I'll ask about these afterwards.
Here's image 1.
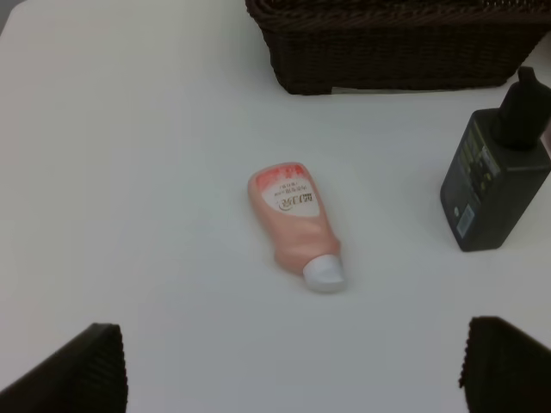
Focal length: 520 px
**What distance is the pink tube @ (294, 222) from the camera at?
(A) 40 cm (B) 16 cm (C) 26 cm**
A

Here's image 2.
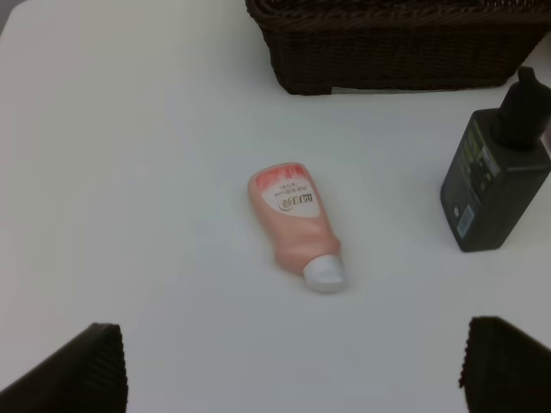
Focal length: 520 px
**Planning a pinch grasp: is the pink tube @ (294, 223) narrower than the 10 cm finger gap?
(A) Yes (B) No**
A

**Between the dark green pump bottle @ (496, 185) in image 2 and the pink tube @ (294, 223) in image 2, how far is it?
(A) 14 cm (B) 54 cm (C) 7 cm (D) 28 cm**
A

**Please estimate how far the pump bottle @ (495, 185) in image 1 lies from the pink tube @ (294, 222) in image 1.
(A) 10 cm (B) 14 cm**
B

